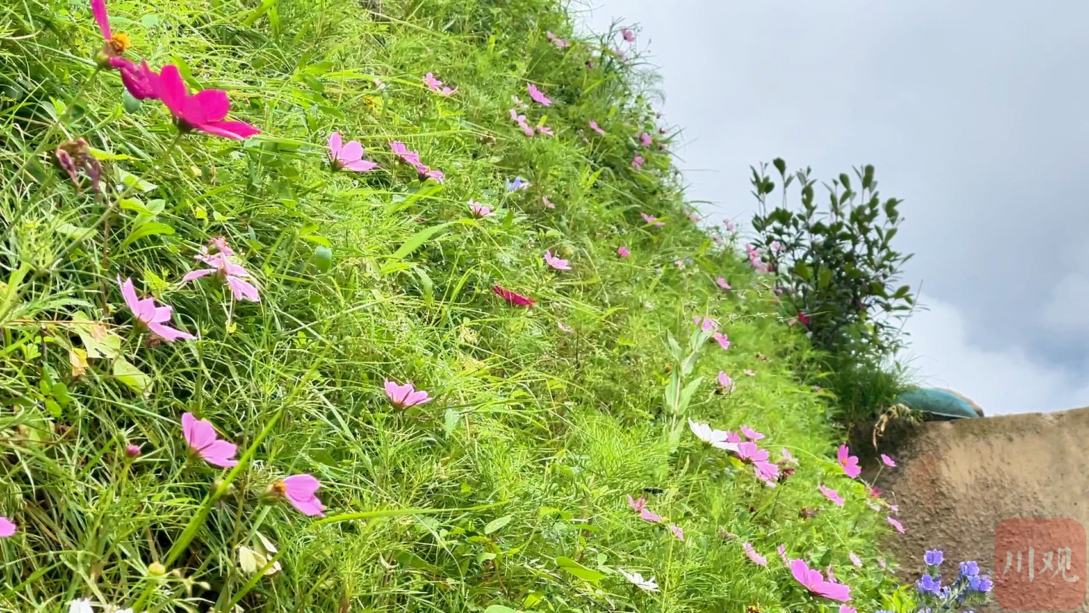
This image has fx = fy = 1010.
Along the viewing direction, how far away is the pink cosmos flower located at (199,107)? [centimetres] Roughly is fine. 65 centimetres
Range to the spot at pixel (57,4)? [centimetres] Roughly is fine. 80 centimetres
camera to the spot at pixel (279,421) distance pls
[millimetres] 725 millimetres
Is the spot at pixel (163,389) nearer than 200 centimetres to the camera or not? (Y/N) Y
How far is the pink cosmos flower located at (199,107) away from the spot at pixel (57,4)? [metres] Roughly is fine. 0.24 metres
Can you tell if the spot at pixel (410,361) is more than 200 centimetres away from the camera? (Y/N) N
